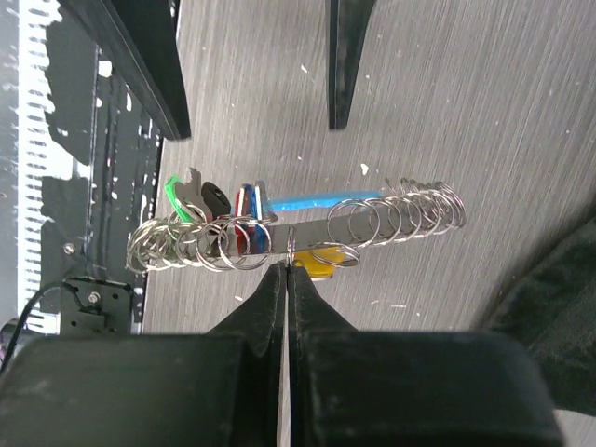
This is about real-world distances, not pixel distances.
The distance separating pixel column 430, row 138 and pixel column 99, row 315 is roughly 381 millimetres.
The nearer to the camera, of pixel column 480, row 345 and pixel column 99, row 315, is pixel column 480, row 345.
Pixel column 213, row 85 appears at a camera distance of 328 millimetres.
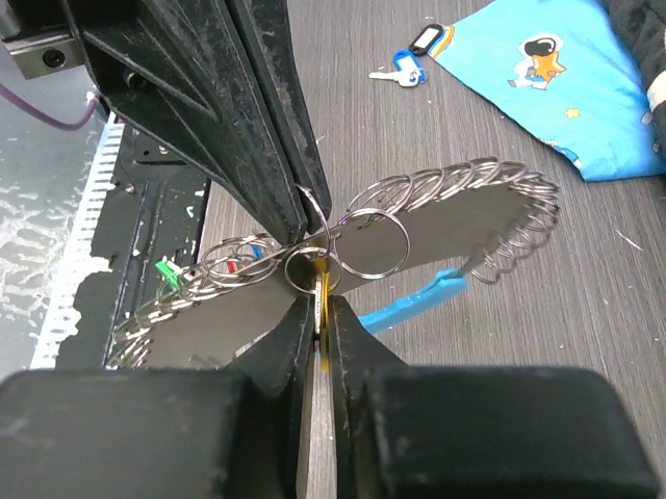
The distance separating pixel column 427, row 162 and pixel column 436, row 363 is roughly 187 millimetres.
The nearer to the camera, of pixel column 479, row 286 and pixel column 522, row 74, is pixel column 479, row 286.
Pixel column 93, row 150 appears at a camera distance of 429 millimetres.
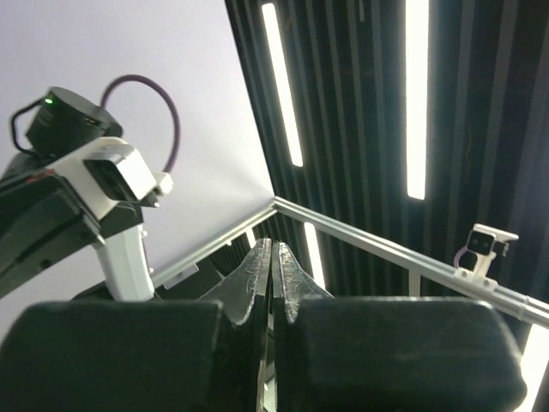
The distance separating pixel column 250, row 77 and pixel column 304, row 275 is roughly 2827 millimetres.
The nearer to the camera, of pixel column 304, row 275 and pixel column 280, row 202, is pixel column 304, row 275.
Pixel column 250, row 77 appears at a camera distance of 2709 millimetres.
